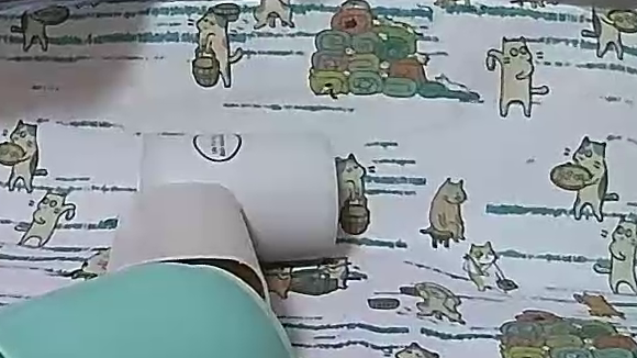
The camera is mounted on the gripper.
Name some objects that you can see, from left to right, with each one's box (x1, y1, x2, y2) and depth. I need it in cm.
white cup: [108, 182, 267, 298], 30.2 cm
white cup: [138, 133, 339, 264], 36.8 cm

